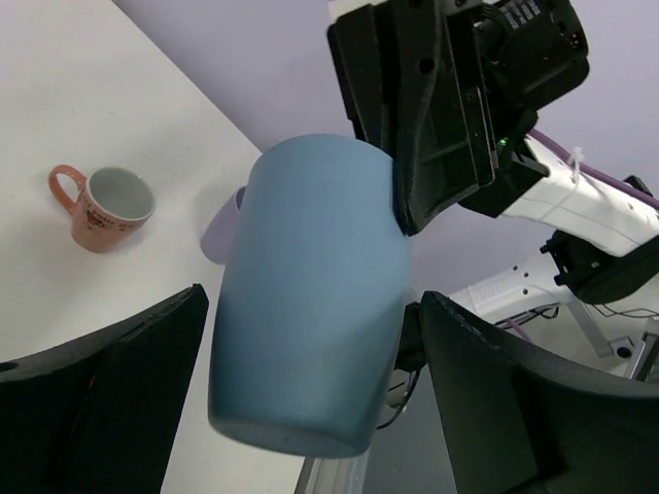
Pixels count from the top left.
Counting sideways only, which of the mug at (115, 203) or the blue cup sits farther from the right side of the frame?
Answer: The mug
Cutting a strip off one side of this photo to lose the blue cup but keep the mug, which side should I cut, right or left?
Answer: Right
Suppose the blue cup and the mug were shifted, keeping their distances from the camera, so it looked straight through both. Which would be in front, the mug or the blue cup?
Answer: The blue cup
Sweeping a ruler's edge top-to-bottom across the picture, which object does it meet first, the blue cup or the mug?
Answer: The mug
